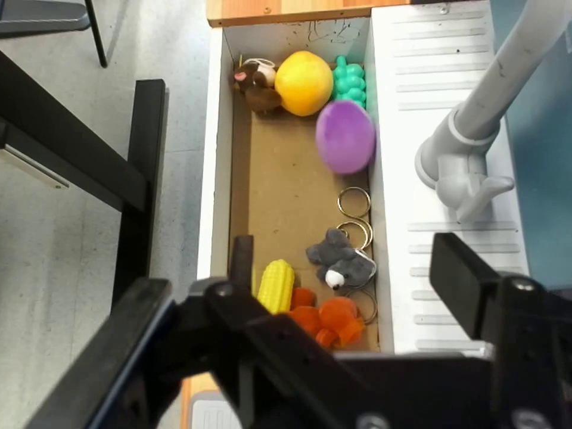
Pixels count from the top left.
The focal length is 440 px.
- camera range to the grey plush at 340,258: 42.4 centimetres.
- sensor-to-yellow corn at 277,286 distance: 42.0 centimetres.
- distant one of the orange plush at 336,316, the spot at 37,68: The spot at 37,68.
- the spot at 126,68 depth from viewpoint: 122.1 centimetres.
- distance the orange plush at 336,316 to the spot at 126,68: 109.0 centimetres.
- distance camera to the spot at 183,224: 104.5 centimetres.
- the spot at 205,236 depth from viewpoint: 40.0 centimetres.
